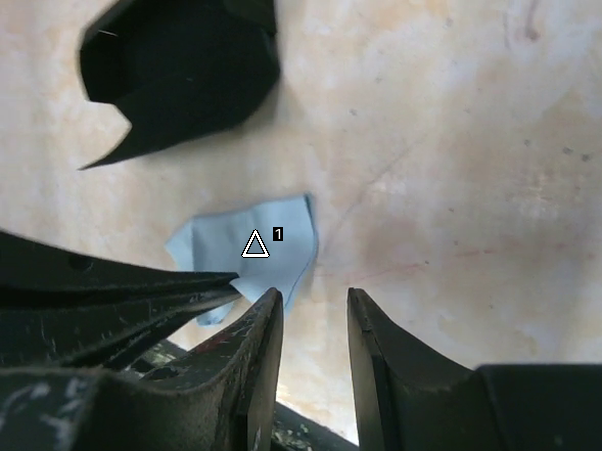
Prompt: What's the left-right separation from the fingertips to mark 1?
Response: Roughly 3.5 centimeters left.

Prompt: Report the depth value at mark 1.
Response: Around 22.0 centimeters.

